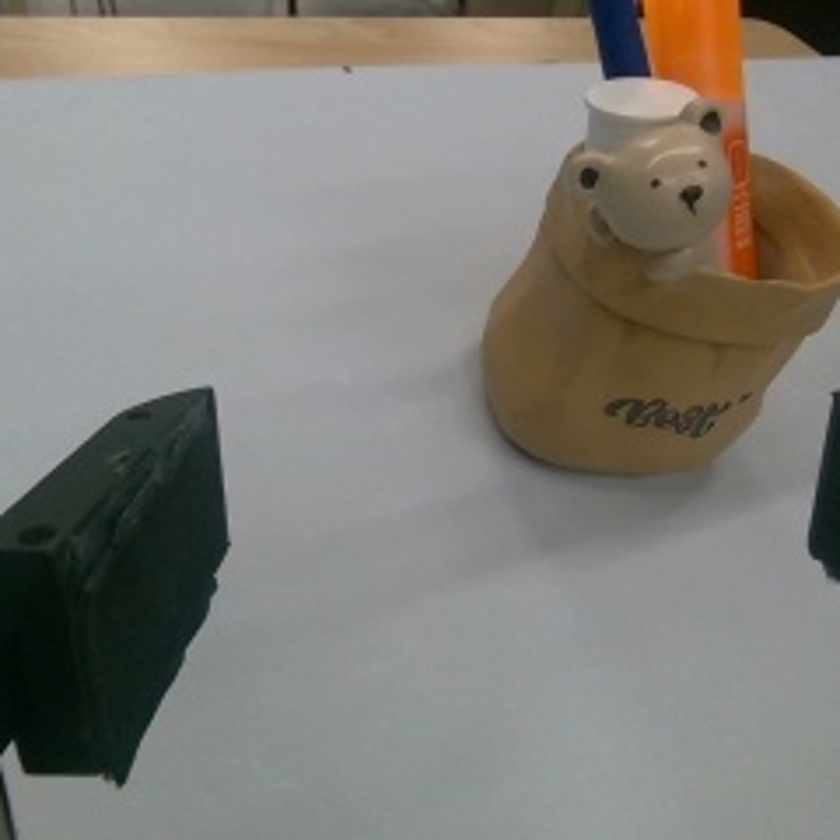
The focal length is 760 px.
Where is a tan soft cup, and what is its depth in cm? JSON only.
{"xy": [635, 362], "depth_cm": 19.1}
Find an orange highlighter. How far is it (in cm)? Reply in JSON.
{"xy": [694, 54], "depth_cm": 18.7}
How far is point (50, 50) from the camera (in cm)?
36.3
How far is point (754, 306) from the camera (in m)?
0.18
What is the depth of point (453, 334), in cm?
25.9
